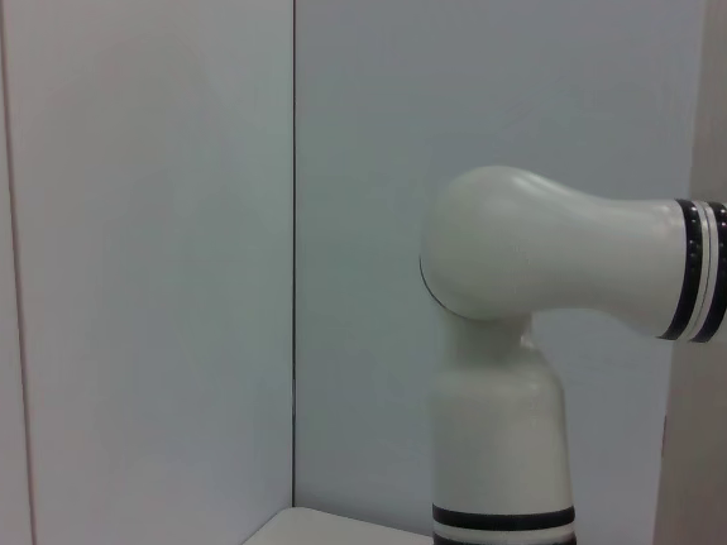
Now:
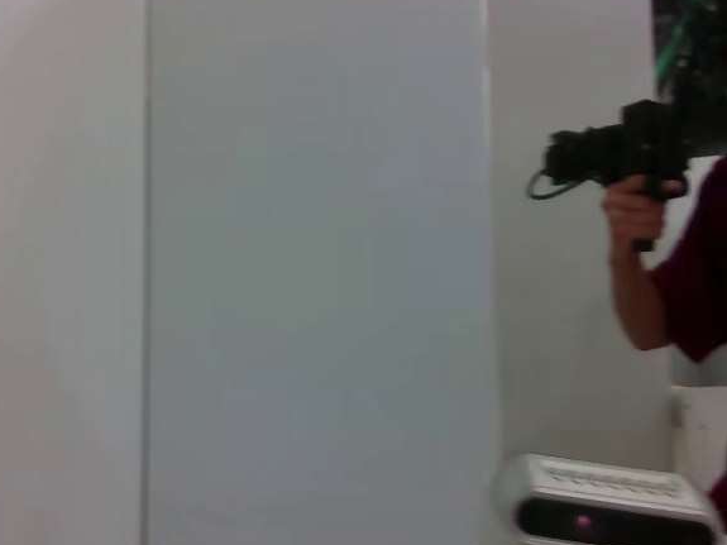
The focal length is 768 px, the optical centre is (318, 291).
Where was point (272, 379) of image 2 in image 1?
[427, 129]
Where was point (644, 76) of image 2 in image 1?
out of view
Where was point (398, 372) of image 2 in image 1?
[573, 124]
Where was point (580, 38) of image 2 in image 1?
out of view
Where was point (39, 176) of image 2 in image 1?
out of view
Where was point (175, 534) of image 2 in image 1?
[320, 281]
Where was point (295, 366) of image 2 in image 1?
[453, 114]
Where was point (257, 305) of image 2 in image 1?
[415, 43]
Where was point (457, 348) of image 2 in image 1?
[647, 97]
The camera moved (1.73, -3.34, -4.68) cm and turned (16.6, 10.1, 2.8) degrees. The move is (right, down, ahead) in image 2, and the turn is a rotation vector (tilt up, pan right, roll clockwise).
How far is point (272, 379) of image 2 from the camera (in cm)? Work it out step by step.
Same point in image 1: (427, 129)
Lens distortion: small
Without the rotation = (427, 129) rotated by (-16.6, -10.1, -2.8) degrees = (287, 353)
Shift in y = 353 - 379 = -26 px
Pixels from centre = 353 - 291 = 62 px
Depth = (focal length · move down - pixels from centre · move ahead) / shift = (768 · (-3.34) - 62 · (-4.68)) / (-26) = (-2565.12 - (-290.16)) / (-26) = -2274.96 / (-26) = 87.5 cm
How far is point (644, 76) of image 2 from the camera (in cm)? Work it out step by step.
Same point in image 1: out of view, so can't triangulate
Depth by eye ≈ 185.0 cm
